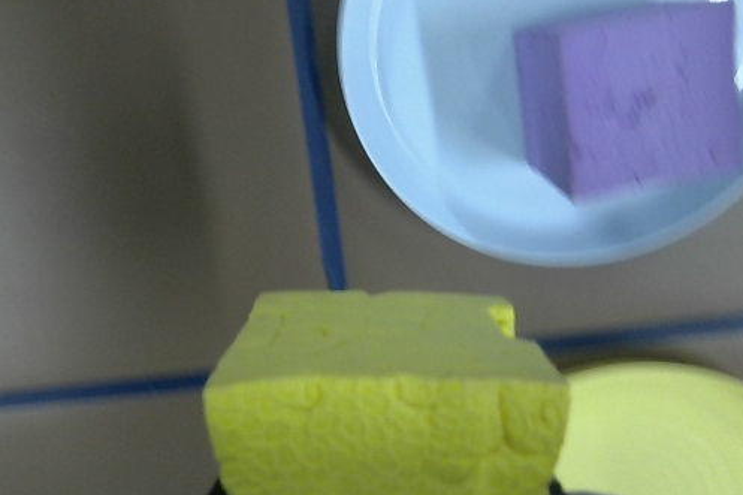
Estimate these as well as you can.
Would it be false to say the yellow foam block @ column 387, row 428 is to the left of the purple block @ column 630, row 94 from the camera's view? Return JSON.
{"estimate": "no"}

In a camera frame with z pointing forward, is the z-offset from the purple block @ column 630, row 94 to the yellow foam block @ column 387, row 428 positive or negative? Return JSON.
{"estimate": "negative"}

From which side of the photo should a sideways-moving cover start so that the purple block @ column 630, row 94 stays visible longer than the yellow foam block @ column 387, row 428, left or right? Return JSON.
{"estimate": "left"}

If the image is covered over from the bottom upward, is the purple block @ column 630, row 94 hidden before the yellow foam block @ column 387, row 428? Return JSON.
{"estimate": "no"}

